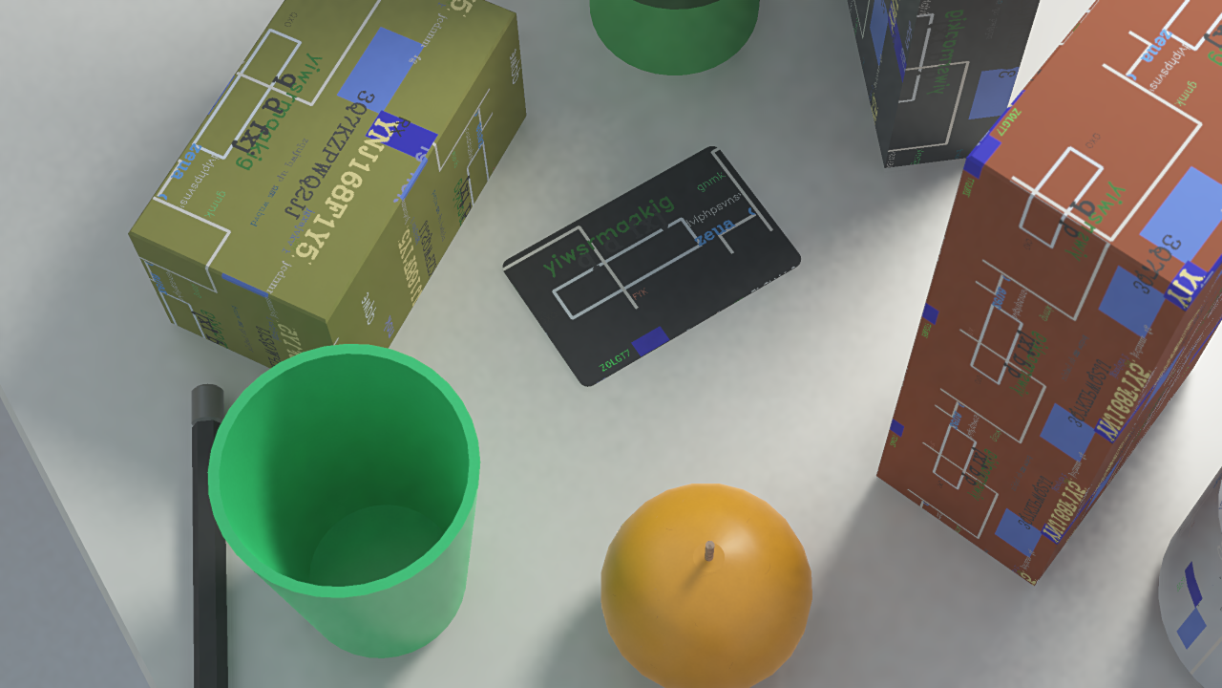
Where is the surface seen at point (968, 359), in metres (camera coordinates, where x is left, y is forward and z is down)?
(-0.094, 0.534, 0.004)

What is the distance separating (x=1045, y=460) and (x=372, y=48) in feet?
0.80

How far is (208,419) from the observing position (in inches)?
25.14

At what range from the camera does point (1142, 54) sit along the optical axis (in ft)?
1.54

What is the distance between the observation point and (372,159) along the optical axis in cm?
61.6

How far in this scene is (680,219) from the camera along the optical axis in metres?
0.68

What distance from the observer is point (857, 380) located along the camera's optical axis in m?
0.65

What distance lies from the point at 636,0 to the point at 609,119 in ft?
0.15

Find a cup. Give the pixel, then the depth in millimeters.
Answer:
[352, 493], 622 millimeters

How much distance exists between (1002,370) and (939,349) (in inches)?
0.83

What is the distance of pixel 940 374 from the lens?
552 mm

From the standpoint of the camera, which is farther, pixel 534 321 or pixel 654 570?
pixel 534 321

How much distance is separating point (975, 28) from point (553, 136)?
15.4 cm

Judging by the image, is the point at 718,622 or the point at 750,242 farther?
the point at 750,242

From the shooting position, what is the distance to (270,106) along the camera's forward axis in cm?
62.5

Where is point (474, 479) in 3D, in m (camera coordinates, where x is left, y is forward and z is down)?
(0.036, 0.540, 0.036)

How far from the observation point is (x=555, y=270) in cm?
66.9

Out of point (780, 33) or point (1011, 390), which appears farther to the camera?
point (780, 33)
